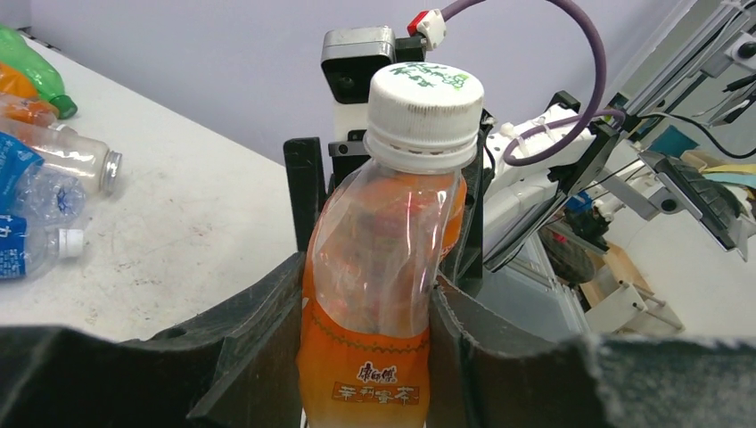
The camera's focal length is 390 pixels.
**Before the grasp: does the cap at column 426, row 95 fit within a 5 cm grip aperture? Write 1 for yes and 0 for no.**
1

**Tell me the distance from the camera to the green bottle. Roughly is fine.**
55 cm

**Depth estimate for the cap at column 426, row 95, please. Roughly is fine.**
10 cm

